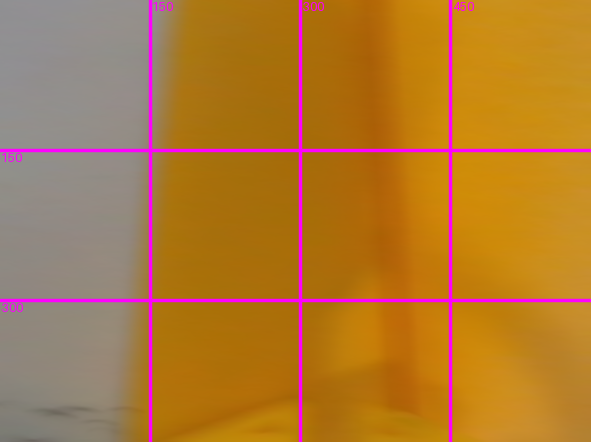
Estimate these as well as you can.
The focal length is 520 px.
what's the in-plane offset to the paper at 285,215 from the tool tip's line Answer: 0.6 cm to the left and 4.2 cm up should do it.
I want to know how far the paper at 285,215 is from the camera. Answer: About 7.4 cm.
